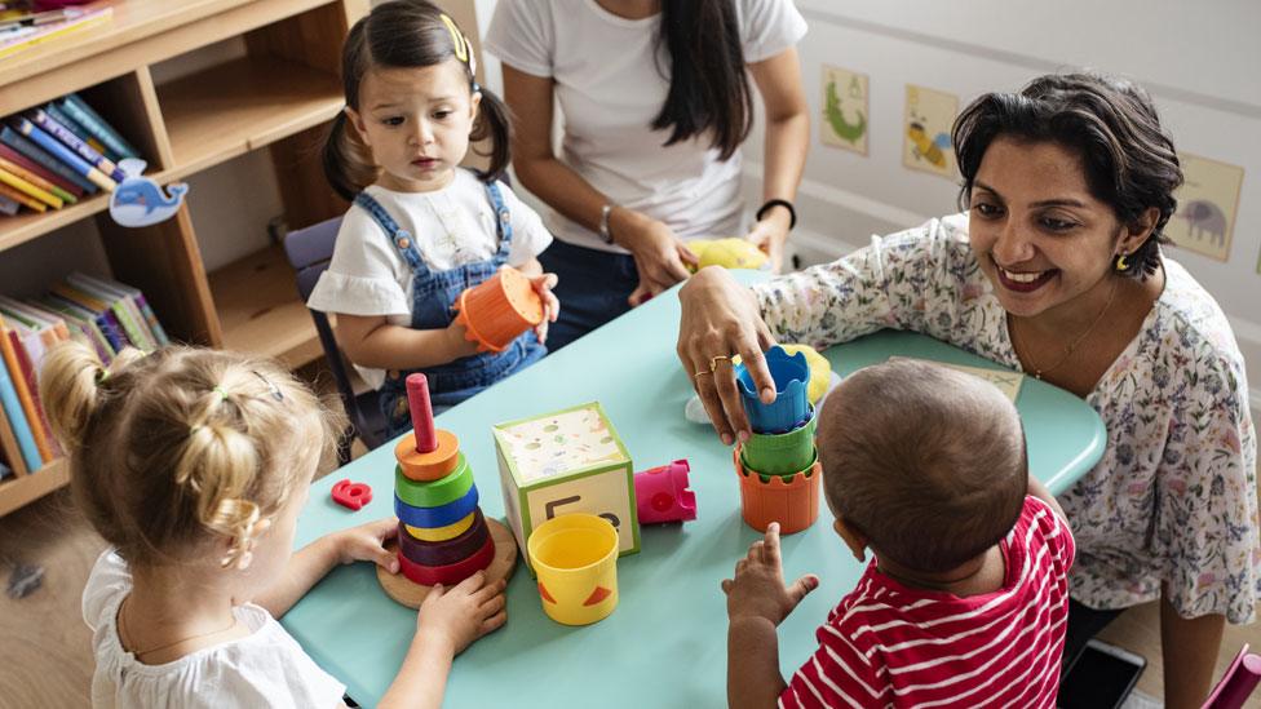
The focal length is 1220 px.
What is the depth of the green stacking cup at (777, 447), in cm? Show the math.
Edges: (741, 463), (814, 441)
Real size: about 8.5 cm
Apparent size = sqrt((814 - 741)^2 + (463 - 441)^2) = 76 px
Distance from the camera = focal length * real size / apparent size = 1220 * 8.5 / 76 = 136.4 cm
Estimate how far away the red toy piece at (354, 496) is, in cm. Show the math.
Edges: (330, 495), (372, 495)
Real size: about 5.1 cm
Apparent size = 372 - 330 = 42 px
Distance from the camera = focal length * real size / apparent size = 1220 * 5.1 / 42 = 148.1 cm
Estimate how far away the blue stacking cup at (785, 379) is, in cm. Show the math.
Edges: (774, 345), (774, 434)
Real size: about 9.8 cm
Apparent size = 434 - 345 = 89 px
Distance from the camera = focal length * real size / apparent size = 1220 * 9.8 / 89 = 134.3 cm
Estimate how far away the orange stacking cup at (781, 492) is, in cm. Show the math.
Edges: (735, 449), (813, 524)
Real size: about 12.1 cm
Apparent size = sqrt((813 - 735)^2 + (524 - 449)^2) = 108 px
Distance from the camera = focal length * real size / apparent size = 1220 * 12.1 / 108 = 136.7 cm
